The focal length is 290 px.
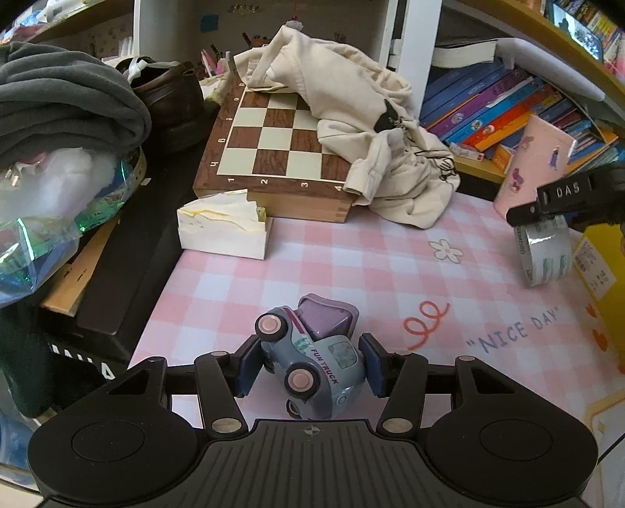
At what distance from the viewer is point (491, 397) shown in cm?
6.3

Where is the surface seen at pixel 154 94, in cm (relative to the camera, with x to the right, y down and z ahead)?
(-16.0, -17.6, 22.2)

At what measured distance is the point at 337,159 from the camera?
10.42 inches

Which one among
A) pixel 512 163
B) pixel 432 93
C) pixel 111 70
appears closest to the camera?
pixel 111 70

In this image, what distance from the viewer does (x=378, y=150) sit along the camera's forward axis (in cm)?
22.7

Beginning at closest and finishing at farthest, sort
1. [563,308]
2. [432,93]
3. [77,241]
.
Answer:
[77,241]
[563,308]
[432,93]

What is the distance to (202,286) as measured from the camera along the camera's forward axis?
8.60 inches

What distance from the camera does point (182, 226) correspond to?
23.0 cm

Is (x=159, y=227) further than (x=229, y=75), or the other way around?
(x=229, y=75)

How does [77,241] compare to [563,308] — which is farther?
[563,308]

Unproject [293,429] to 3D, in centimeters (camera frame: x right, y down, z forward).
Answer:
(-0.4, 3.6, 6.0)

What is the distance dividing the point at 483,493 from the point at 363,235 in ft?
0.871

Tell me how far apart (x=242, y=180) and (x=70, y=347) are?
0.221 meters

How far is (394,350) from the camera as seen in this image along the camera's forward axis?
19.6 centimetres

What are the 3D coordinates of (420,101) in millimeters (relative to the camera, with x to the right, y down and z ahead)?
(139, -220, 316)

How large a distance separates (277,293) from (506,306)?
218 mm

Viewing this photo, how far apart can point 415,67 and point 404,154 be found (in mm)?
130

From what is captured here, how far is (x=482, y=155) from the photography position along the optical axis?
16.22 inches

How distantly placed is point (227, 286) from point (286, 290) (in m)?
0.047

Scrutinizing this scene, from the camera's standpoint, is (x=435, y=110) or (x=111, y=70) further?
(x=435, y=110)

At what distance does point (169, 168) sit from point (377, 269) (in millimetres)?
231

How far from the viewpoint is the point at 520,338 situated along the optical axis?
0.211 m

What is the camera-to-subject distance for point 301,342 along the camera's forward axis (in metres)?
0.123
